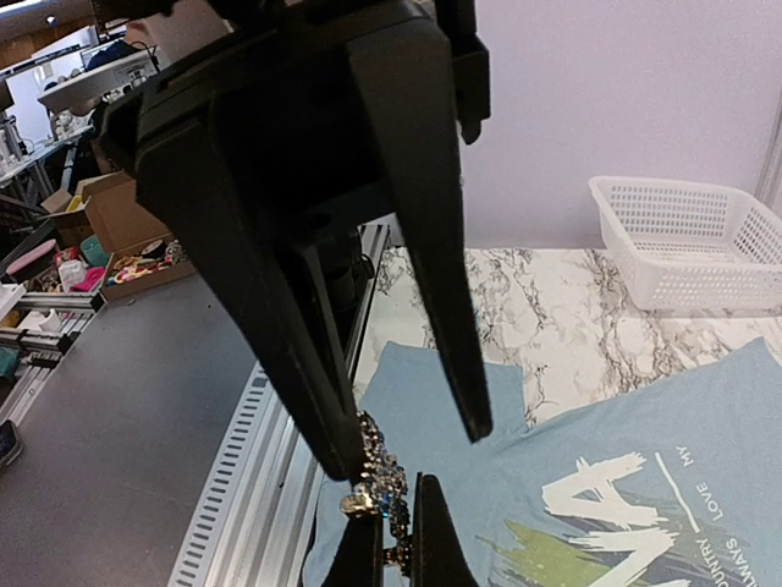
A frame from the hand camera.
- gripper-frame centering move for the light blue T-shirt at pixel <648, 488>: right: 26 cm, down: 22 cm
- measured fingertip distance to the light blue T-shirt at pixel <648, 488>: 37 cm
